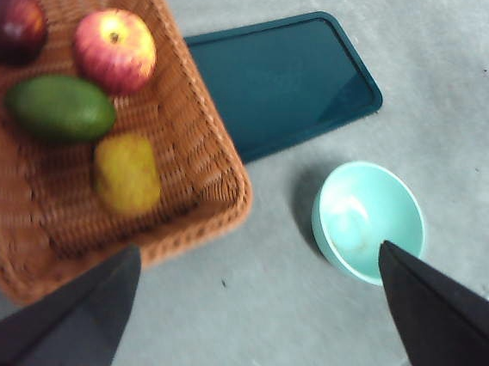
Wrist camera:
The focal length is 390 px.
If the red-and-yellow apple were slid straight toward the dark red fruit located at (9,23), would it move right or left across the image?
left
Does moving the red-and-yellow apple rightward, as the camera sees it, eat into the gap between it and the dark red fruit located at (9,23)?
no
